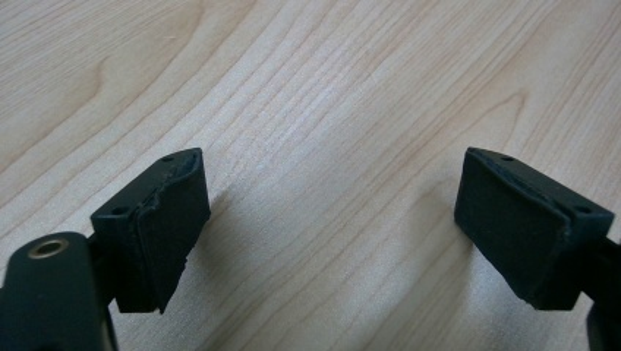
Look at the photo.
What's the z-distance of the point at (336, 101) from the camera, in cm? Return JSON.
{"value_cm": 11.9}
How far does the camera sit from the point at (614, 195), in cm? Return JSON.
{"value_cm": 10.4}
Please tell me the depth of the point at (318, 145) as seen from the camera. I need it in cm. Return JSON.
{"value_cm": 11.2}
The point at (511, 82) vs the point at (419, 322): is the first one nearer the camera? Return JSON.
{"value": false}
